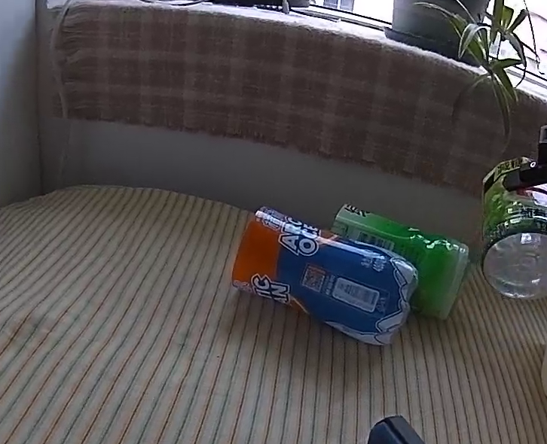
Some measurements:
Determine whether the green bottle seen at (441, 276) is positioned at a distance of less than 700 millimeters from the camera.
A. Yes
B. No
A. Yes
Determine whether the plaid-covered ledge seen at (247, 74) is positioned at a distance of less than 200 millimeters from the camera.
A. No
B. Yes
A. No
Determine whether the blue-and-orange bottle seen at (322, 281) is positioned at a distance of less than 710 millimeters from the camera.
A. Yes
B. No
A. Yes
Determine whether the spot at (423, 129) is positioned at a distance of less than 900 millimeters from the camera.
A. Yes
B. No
A. Yes
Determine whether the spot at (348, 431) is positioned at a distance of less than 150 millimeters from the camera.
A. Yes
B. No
B. No
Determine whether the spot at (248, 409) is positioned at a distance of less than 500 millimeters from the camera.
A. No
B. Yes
B. Yes
